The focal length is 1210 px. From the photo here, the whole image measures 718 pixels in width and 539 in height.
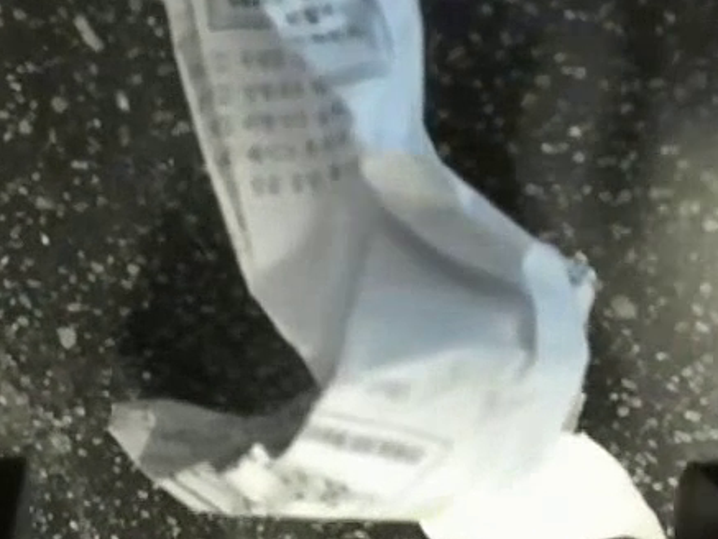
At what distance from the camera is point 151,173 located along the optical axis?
210 mm

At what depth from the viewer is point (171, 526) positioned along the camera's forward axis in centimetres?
24.9

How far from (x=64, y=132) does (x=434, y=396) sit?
0.277ft

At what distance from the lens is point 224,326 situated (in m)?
0.223

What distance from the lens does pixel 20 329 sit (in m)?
0.231

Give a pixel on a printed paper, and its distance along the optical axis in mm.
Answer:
(368,227), 164 mm

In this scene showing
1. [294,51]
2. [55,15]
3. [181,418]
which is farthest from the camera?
[181,418]

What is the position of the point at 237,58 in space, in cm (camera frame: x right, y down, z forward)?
(-1.5, -2.6, 15.2)

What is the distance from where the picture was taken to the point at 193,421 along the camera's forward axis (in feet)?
0.742

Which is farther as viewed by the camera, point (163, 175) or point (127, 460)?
point (127, 460)

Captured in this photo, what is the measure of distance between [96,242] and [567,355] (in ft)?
0.293

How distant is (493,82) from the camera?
19.4 cm

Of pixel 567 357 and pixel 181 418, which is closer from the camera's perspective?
pixel 567 357

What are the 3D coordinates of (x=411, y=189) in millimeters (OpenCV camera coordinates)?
(7, -11, 166)

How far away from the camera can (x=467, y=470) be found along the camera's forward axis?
6.96 inches

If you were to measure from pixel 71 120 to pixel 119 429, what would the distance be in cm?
6.4

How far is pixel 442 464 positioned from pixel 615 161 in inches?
2.23

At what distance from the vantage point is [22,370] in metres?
0.235
